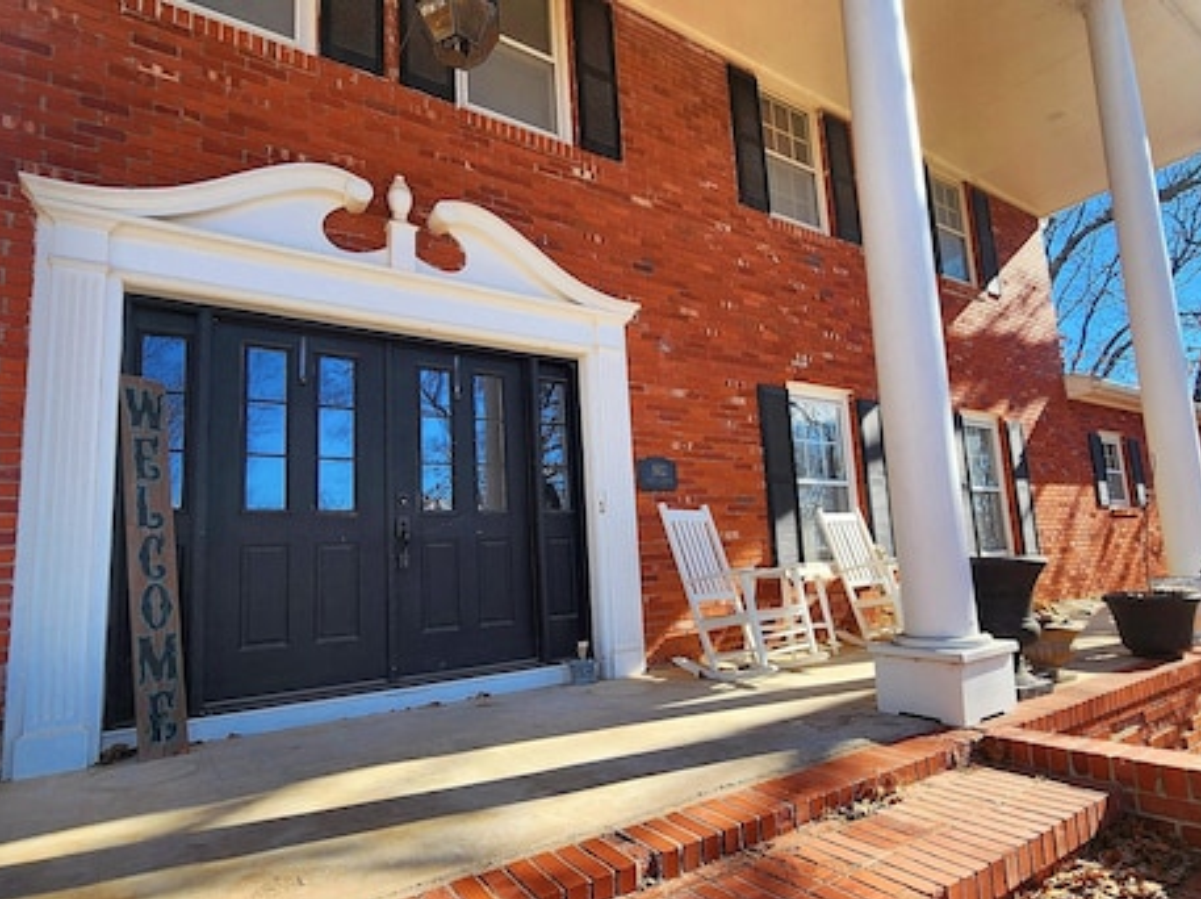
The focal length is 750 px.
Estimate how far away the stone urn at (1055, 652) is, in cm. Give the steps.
Opposite edges: (1065, 624), (1043, 677)
Actual span ≈ 25.4 cm
Span in pixels = √((1065 - 1043)² + (677 - 624)²) = 57 px
Depth = focal length · actual span / span in pixels = 750 · 25.4 / 57 = 334.2 cm
